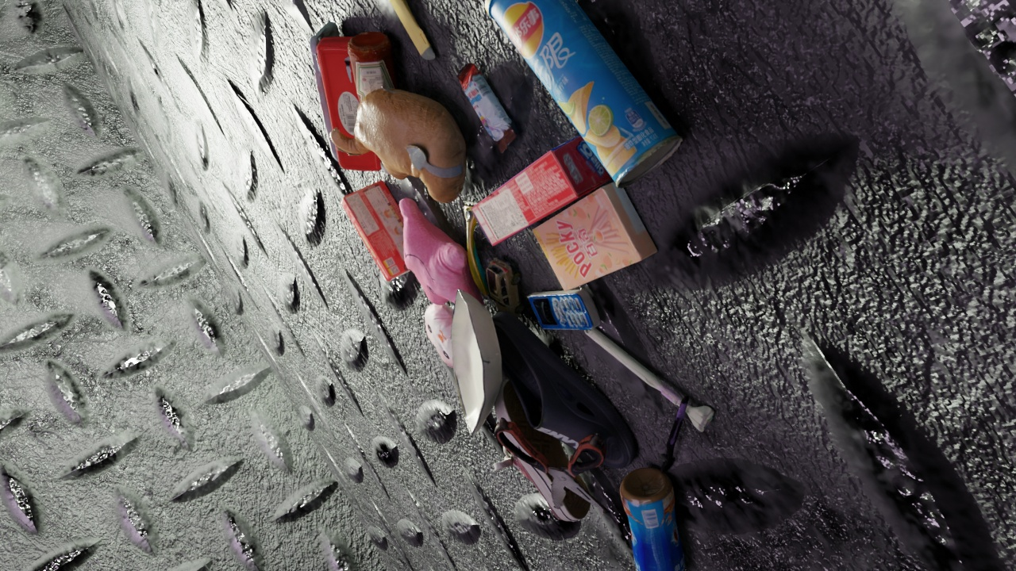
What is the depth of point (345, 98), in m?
1.033
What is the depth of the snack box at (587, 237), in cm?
79.1
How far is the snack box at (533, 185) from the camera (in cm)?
80.8
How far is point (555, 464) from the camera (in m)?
0.956
